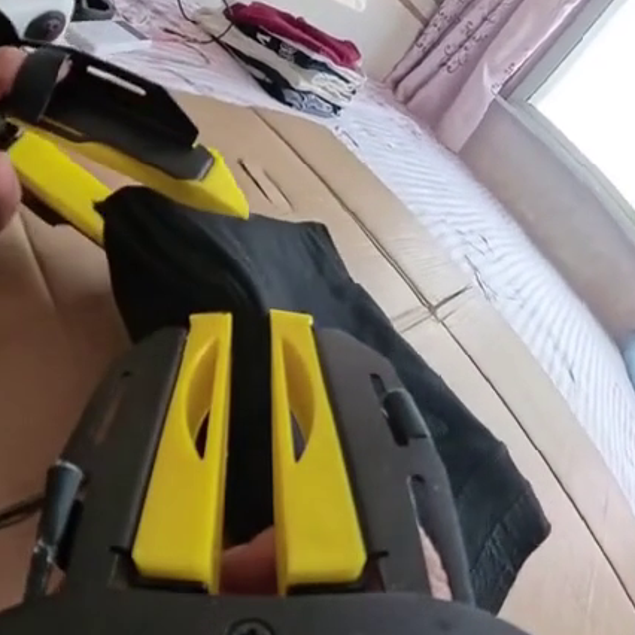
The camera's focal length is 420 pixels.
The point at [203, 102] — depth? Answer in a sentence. The range from the camera to the point at [203, 102] is 0.61 m.
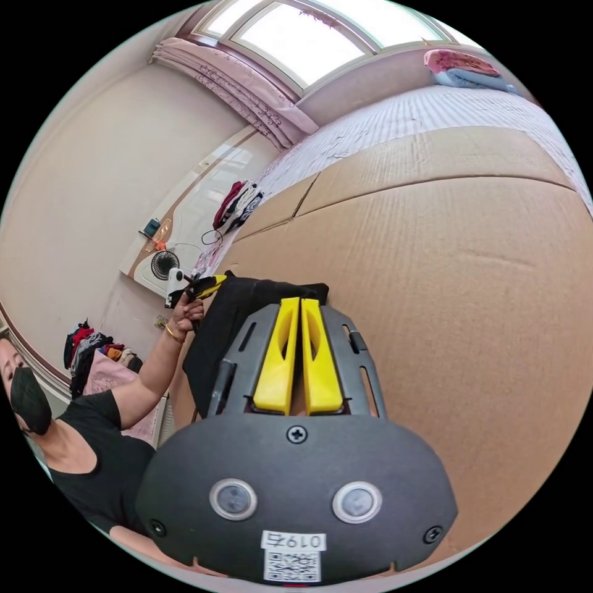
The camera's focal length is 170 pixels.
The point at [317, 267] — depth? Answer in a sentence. The range from the camera to the point at [317, 267] is 0.26 m.
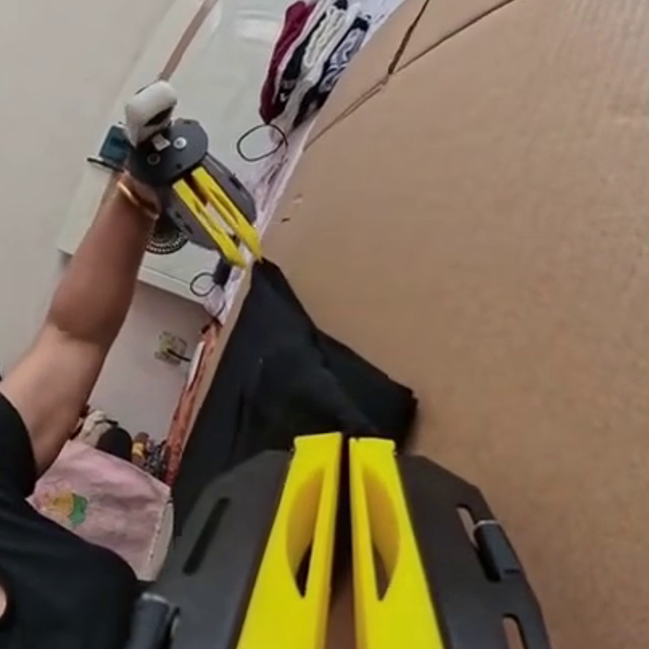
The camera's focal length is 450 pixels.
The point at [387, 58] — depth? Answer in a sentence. The range from the camera to the point at [387, 58] is 0.59 m.
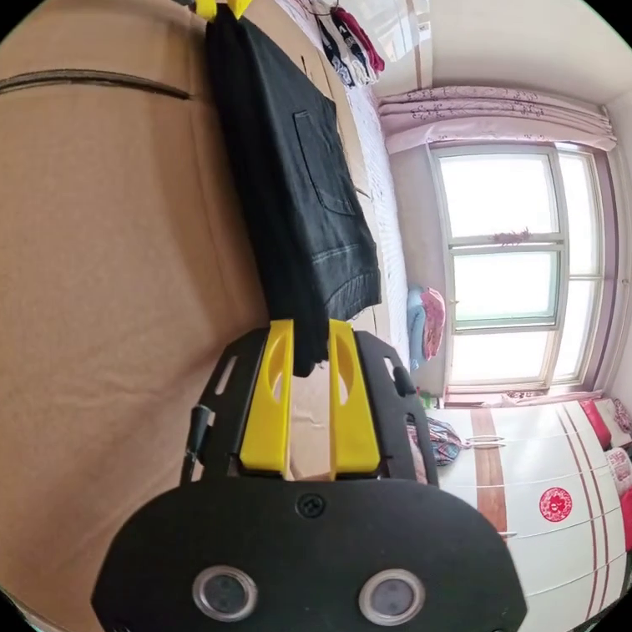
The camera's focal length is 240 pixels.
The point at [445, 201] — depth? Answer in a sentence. The range from the camera to the point at [445, 201] is 1.94 m.
